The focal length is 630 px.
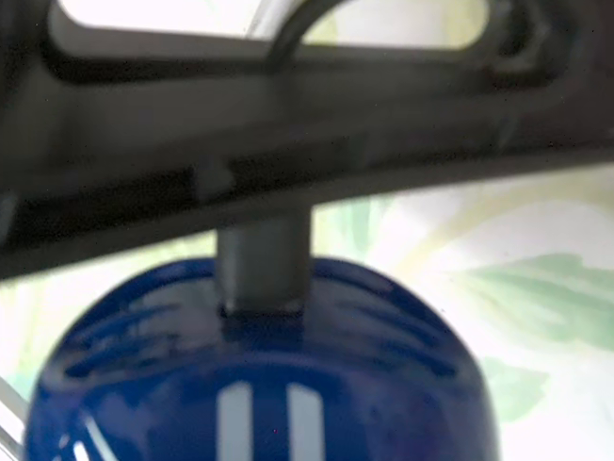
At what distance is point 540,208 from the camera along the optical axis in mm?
156

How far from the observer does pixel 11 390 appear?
24.5 centimetres

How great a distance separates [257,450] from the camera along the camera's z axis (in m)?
0.065

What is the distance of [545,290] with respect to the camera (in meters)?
0.163

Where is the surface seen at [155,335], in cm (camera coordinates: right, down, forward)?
(-1.7, 1.0, 7.0)

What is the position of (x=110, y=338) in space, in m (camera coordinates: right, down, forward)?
(-0.022, 0.011, 0.071)

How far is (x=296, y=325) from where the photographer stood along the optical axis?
7.0cm

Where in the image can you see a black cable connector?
(257, 270)

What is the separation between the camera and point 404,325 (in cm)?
7.6

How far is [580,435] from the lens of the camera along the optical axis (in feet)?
0.563

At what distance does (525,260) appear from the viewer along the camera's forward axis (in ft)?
0.532
